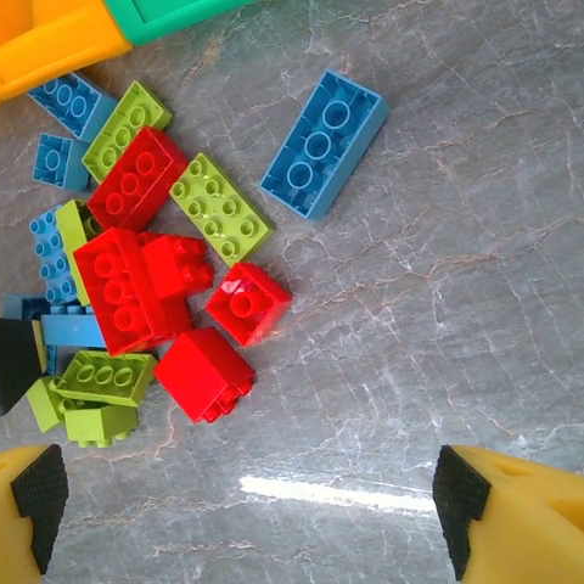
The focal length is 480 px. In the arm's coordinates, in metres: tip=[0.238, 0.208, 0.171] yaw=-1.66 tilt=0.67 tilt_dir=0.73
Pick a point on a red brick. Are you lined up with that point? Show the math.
Red brick: at (203, 374)
Going straight down, the gripper lands at: (410, 356)
Offset right in the picture: about -0.097 m
Offset up in the picture: about -0.013 m
Picture right, in the arm's axes = (cos(yaw), sin(yaw)) = (cos(-1.66), sin(-1.66)) = (-0.089, -0.996)
Picture up, in the arm's axes = (-sin(yaw), cos(yaw)) = (0.996, -0.089)
Move = offset right * picture right + offset up * picture up = -0.097 * (-0.089, -0.996) + (-0.013) * (0.996, -0.089) = (-0.004, 0.098) m
Target = tip + move = (0.238, 0.208) + (-0.004, 0.098) = (0.234, 0.306) m
Length of the move = sqrt((-0.004)^2 + 0.098^2) = 0.098 m
Lined up (within 0.02 m)? 0.098 >= 0.02, so no
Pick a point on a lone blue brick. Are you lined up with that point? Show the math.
Lone blue brick: at (326, 145)
Going straight down, the gripper lands at: (410, 356)
Offset right in the picture: about -0.038 m
Offset up in the picture: about 0.103 m
Picture right, in the arm's axes = (cos(yaw), sin(yaw)) = (cos(-1.66), sin(-1.66)) = (-0.089, -0.996)
Picture up, in the arm's axes = (-sin(yaw), cos(yaw)) = (0.996, -0.089)
Move = offset right * picture right + offset up * picture up = -0.038 * (-0.089, -0.996) + 0.103 * (0.996, -0.089) = (0.106, 0.029) m
Target = tip + move = (0.238, 0.208) + (0.106, 0.029) = (0.344, 0.237) m
Length of the move = sqrt(0.106^2 + 0.029^2) = 0.110 m
Lined up (within 0.02 m)? 0.110 >= 0.02, so no
